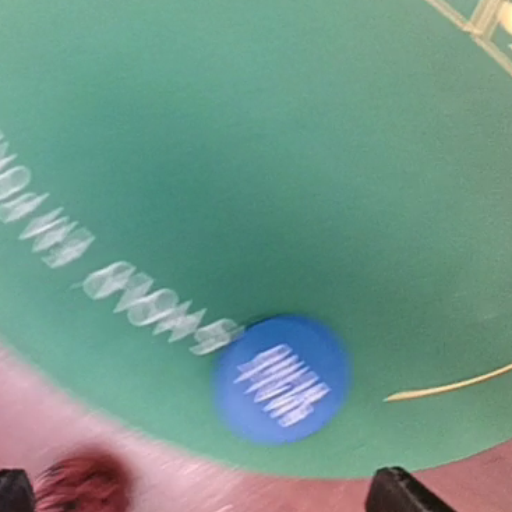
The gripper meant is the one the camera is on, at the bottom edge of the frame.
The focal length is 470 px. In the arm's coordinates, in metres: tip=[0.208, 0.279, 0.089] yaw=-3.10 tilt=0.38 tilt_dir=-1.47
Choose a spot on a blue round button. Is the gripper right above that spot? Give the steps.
Blue round button: pixel (285, 374)
Where the gripper would land: (206, 391)
Offset right in the picture ≈ 0.029 m
Offset up in the picture ≈ 0.007 m
Picture right, in the arm's axes = (cos(yaw), sin(yaw)) = (cos(-3.10), sin(-3.10)) = (-0.999, -0.042)
Picture up, in the arm's axes = (-sin(yaw), cos(yaw)) = (0.042, -0.999)
Move = offset right × picture right + offset up × picture up = 0.029 × (-0.999, -0.042) + 0.007 × (0.042, -0.999) = (-0.029, -0.008) m
Target = tip + move = (0.208, 0.279) + (-0.029, -0.008) = (0.179, 0.271) m
Length of the move = √((-0.029)² + (-0.008)²) = 0.030 m
Lined up (within 0.02 m)? 0.030 ≥ 0.02, so no
